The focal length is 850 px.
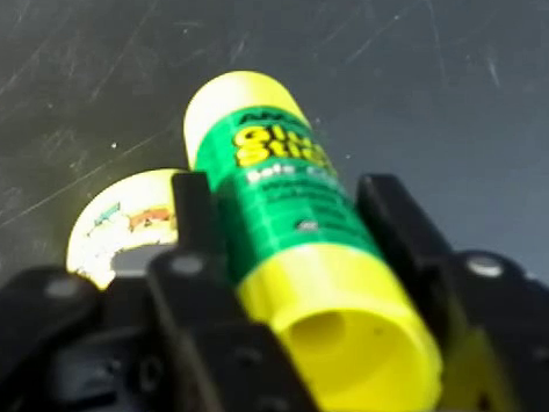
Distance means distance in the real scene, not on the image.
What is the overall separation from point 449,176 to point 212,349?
0.912 feet

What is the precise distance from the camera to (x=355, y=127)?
34.3cm

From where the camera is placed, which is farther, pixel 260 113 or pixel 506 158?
pixel 506 158

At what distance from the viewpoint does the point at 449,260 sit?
138 millimetres

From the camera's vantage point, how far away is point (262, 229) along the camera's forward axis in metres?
0.16

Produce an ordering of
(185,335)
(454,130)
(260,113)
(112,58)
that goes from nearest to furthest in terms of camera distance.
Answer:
1. (185,335)
2. (260,113)
3. (112,58)
4. (454,130)

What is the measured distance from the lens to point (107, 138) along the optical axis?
0.32 m

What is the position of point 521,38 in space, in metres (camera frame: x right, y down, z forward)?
(0.092, -0.064, 0.337)

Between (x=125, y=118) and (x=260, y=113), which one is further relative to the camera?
(x=125, y=118)

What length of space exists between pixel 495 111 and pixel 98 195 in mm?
161

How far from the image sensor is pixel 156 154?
33.2 centimetres

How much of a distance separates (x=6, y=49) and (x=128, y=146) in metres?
0.06

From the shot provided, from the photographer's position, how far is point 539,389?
0.10m

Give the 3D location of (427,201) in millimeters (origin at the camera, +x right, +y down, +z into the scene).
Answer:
(62, -3, 371)

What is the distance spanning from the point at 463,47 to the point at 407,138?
42mm

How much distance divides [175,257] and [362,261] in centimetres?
3.6

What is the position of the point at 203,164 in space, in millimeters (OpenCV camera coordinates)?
(-16, -10, 193)

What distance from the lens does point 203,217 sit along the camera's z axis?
5.79 inches

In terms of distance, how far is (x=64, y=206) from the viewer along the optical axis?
336 millimetres

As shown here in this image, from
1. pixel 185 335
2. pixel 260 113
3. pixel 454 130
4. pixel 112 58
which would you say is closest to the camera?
pixel 185 335

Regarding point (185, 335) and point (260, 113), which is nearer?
point (185, 335)

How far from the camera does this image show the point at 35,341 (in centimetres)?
10.6

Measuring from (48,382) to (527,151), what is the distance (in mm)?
291
